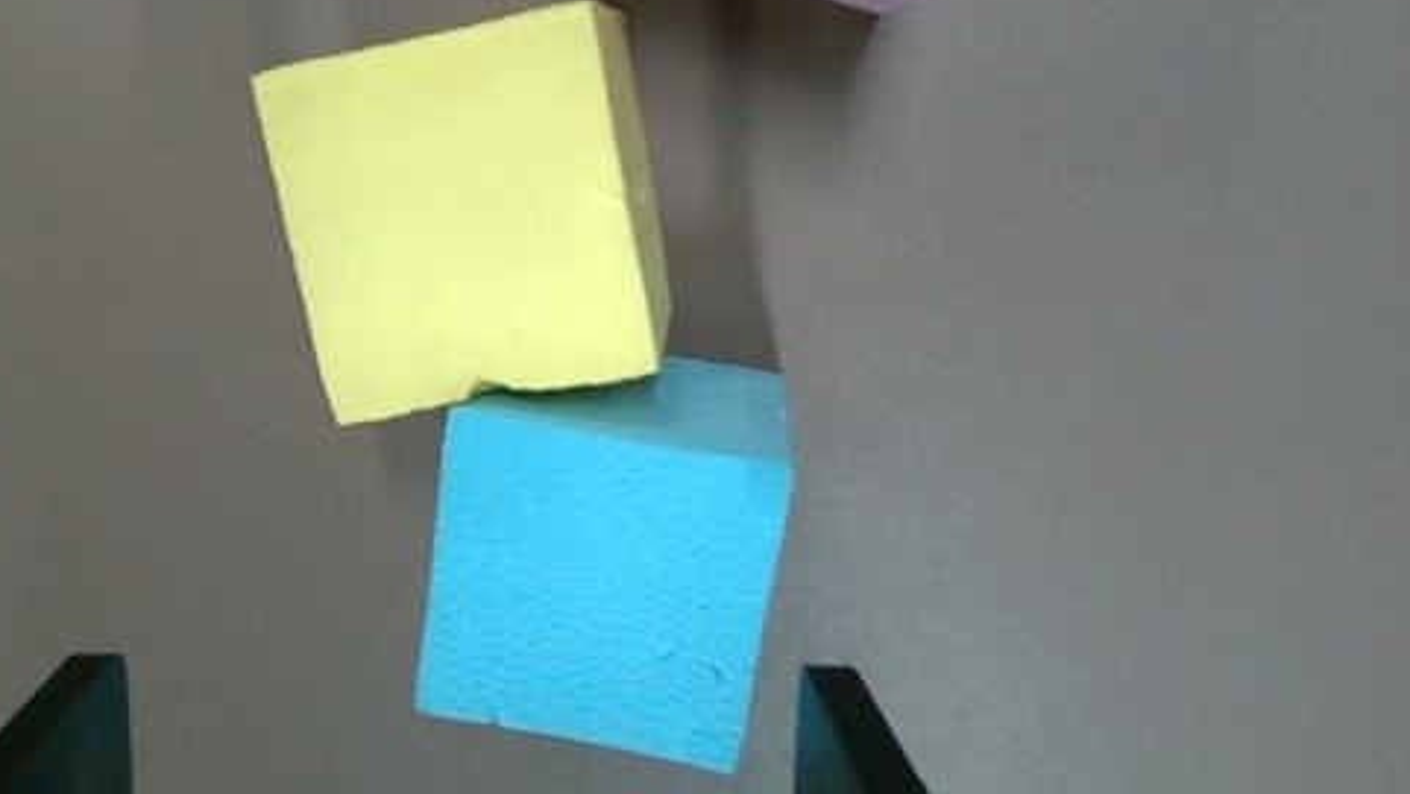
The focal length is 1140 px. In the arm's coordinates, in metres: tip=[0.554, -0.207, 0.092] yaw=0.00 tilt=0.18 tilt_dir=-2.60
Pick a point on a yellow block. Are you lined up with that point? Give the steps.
Yellow block: at (458, 171)
Going straight down, the gripper lands at: (509, 610)
Error right in the picture ~ -0.006 m
Error up in the picture ~ 0.077 m
Picture right, in the arm's axes = (cos(yaw), sin(yaw)) = (cos(0.00), sin(0.00)) = (1.000, 0.000)
Picture up, in the arm's axes = (-sin(yaw), cos(yaw)) = (0.000, 1.000)
Move = error right * picture right + error up * picture up = -0.006 * (1.000, 0.000) + 0.077 * (0.000, 1.000) = (-0.006, 0.077) m
Target = tip + move = (0.554, -0.207) + (-0.006, 0.077) = (0.548, -0.130) m
Distance to move = sqrt((-0.006)**2 + 0.077**2) = 0.077 m
Lined up (within 0.02 m)? 0.077 >= 0.02, so no
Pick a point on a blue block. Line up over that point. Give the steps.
Blue block: at (608, 517)
Going straight down, the gripper lands at: (509, 610)
Error right in the picture ~ 0.018 m
Error up in the picture ~ 0.018 m
Picture right, in the arm's axes = (cos(yaw), sin(yaw)) = (cos(0.00), sin(0.00)) = (1.000, 0.000)
Picture up, in the arm's axes = (-sin(yaw), cos(yaw)) = (0.000, 1.000)
Move = error right * picture right + error up * picture up = 0.018 * (1.000, 0.000) + 0.018 * (0.000, 1.000) = (0.018, 0.018) m
Target = tip + move = (0.554, -0.207) + (0.018, 0.018) = (0.572, -0.189) m
Distance to move = sqrt(0.018**2 + 0.018**2) = 0.025 m
Lined up before the move (within 0.02 m)? 0.025 >= 0.02, so no
